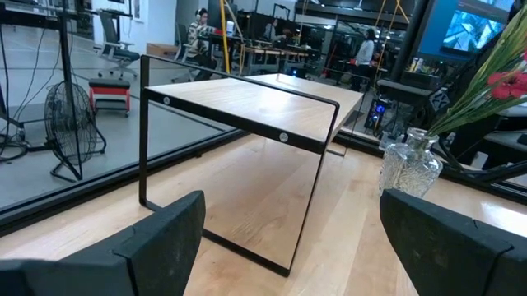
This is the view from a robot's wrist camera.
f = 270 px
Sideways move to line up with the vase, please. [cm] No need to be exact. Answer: Right by 20 centimetres.
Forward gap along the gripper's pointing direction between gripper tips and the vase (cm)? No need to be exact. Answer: ~27 centimetres.
